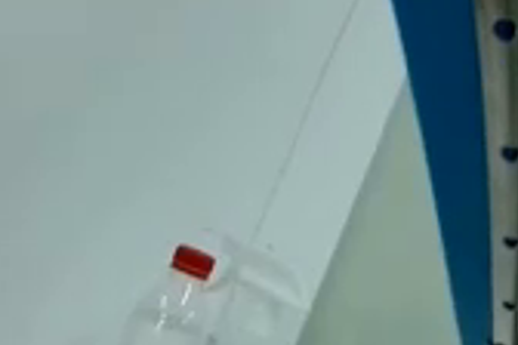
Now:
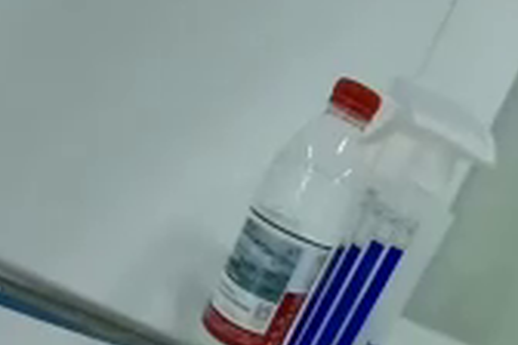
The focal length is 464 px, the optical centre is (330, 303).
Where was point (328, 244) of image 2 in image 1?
out of view
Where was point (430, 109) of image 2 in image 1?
[256, 266]
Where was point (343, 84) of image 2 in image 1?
[182, 251]
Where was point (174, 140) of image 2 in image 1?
[52, 281]
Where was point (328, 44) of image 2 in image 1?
[184, 189]
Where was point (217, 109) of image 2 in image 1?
[89, 252]
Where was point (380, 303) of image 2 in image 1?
out of view
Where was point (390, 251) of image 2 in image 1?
out of view
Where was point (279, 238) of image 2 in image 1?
out of view
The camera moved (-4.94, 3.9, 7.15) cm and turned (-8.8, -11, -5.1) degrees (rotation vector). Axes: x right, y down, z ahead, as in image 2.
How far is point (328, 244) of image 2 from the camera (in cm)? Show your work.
Match in image 1: out of view, so can't triangulate
Depth by eye ≈ 30.3 cm
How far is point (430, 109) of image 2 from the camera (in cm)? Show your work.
Match in image 1: (256, 266)
Lens distortion: too large to triangulate
Depth by eye ≈ 28.6 cm
